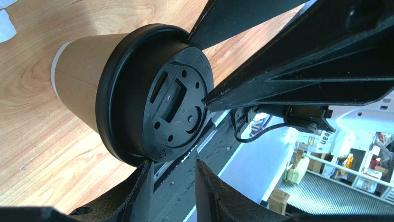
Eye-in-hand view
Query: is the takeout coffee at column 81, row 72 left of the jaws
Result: Yes.
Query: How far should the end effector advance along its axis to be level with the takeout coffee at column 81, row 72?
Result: 0.039 meters.
